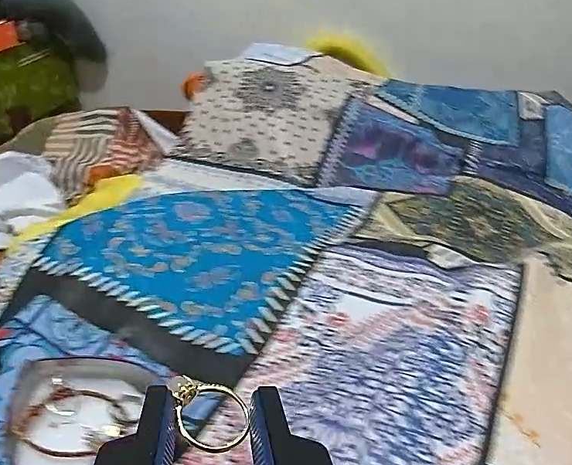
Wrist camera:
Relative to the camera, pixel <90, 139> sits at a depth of 1.045 metres.
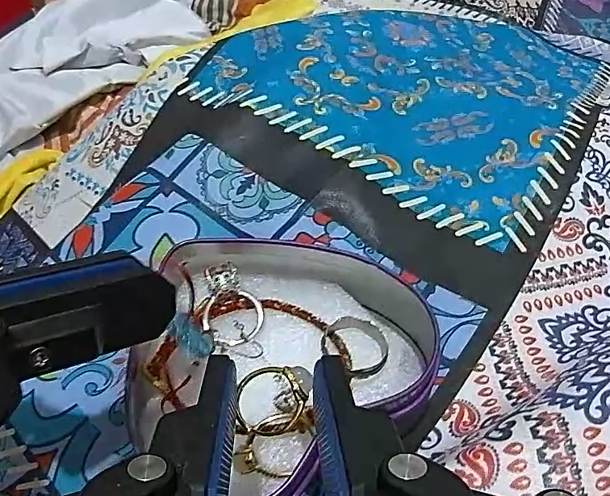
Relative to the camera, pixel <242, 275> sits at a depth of 0.178 metres.
